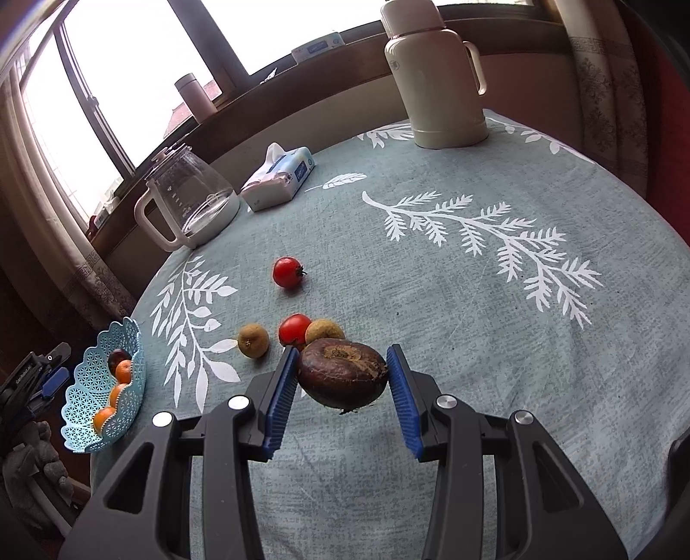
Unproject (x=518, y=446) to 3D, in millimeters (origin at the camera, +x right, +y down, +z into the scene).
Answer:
(49, 45, 51)

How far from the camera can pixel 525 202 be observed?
196mm

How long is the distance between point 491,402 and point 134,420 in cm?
35.1

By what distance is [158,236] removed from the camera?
1.341 feet

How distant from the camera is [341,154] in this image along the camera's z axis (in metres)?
0.455

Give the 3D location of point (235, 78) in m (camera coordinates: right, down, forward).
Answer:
(-0.320, -0.614, 0.567)

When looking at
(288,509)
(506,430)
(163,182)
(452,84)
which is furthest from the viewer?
(163,182)

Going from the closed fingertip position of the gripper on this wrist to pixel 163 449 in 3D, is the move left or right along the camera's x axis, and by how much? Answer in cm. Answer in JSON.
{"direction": "left", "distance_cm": 4.9}

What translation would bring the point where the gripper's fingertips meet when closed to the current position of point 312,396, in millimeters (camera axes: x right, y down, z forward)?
(-14, 12, -22)

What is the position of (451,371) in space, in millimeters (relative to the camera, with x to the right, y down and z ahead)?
(63, 50, 140)

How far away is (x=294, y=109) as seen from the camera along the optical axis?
54.1 cm

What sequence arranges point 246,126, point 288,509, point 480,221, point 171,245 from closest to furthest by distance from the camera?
point 288,509 < point 480,221 < point 171,245 < point 246,126

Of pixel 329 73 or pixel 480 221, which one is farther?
pixel 329 73

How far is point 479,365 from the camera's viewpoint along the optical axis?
13.3cm

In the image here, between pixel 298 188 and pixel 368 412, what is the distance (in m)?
0.374

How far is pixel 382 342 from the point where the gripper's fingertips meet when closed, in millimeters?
51

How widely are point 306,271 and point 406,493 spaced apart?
21.1cm

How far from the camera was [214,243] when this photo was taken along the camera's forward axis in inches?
16.93

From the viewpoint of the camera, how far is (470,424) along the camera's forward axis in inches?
2.47

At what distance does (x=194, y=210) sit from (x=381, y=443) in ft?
1.729

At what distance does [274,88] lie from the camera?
0.499 metres

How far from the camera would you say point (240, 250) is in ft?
1.136

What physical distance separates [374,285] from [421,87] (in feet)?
0.955

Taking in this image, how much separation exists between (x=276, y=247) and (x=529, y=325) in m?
0.274

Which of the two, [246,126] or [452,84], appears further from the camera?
[246,126]

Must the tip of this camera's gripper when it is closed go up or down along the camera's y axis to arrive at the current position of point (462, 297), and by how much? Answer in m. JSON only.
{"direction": "up", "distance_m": 0.028}
